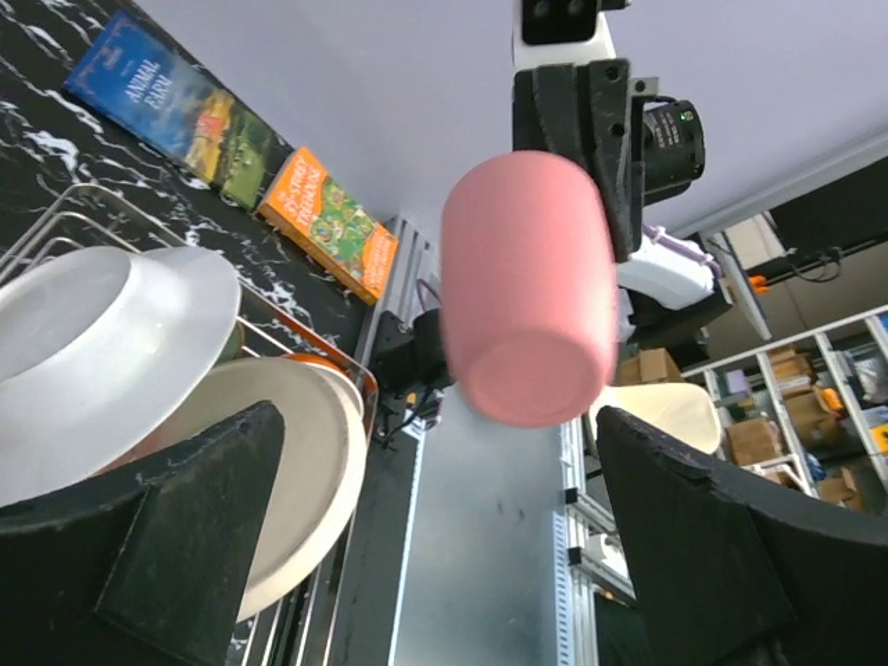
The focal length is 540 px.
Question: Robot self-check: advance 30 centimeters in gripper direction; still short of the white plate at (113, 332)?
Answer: no

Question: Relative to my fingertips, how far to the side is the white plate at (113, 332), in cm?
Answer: 17.9 centimeters to the left, roughly.

